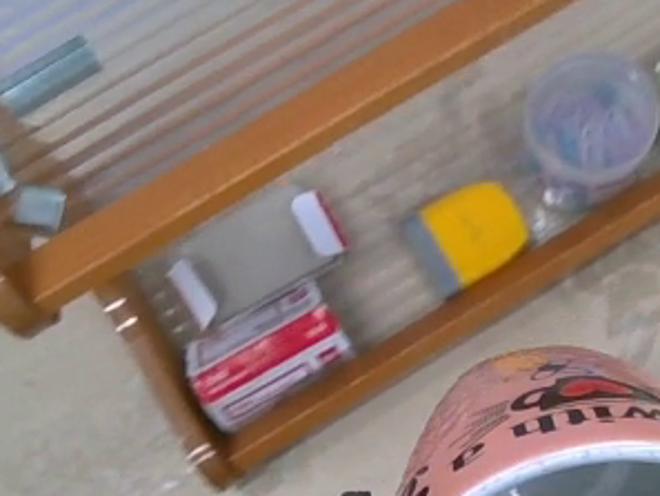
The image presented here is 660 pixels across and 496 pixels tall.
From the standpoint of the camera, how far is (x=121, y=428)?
43.1 centimetres

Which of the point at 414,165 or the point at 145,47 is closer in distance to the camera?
the point at 414,165

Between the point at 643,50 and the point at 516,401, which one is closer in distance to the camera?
the point at 516,401

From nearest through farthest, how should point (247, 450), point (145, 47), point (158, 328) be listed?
point (247, 450) → point (158, 328) → point (145, 47)

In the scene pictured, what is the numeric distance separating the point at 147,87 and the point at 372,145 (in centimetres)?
12.4

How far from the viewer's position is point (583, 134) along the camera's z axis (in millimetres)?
401

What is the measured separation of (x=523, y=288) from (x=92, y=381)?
21.8 cm

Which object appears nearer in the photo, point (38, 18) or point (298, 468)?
point (38, 18)

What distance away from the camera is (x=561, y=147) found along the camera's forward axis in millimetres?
399

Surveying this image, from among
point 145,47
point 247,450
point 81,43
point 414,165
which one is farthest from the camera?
point 145,47

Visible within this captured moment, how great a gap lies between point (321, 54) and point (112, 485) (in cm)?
24.6

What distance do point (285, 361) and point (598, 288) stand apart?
154 mm

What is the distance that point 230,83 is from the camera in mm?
483

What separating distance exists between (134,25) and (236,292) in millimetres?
171

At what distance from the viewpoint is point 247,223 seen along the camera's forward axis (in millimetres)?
443

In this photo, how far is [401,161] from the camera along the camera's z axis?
45.2 centimetres

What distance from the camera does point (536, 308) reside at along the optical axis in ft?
1.343

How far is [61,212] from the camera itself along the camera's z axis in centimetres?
29.6

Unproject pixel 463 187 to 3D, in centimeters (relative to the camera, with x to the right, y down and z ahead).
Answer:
(6.4, -2.8, 41.3)

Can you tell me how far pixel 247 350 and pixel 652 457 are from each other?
0.296m

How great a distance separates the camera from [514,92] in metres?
0.454

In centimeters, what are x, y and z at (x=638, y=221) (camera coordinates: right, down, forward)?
(14.3, -1.3, 39.0)

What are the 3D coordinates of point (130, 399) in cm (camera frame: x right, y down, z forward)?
(-9.7, 7.5, 43.6)
